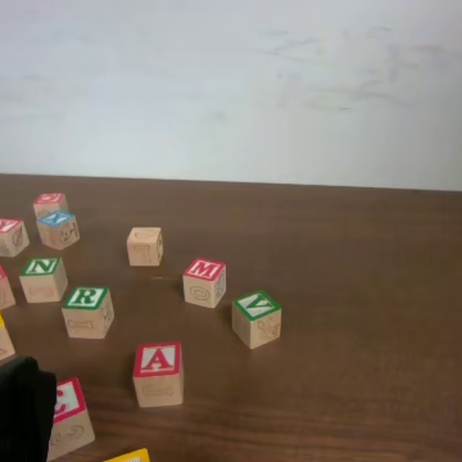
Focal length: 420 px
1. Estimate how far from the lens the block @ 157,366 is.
27.8 cm
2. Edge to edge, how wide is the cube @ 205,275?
3.7 cm
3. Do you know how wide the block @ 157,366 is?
3.2 cm
